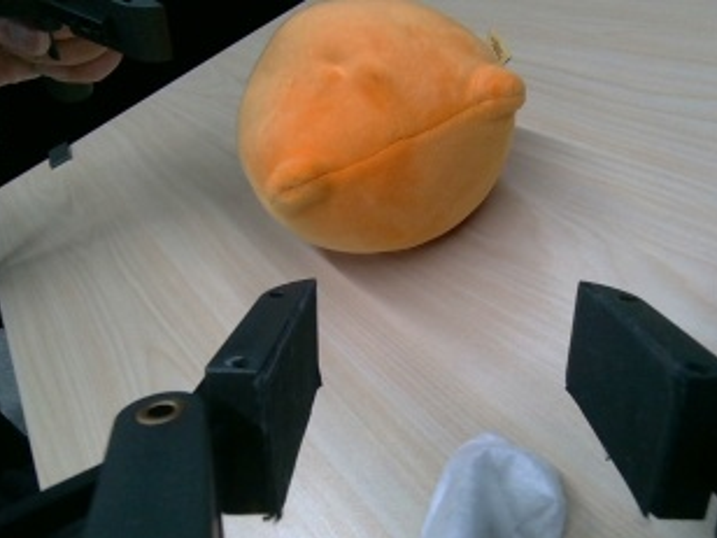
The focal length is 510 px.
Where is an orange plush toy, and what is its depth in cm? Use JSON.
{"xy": [382, 98], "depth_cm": 19.1}
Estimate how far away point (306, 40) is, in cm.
20.6
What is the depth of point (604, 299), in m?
0.090
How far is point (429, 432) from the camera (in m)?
0.188
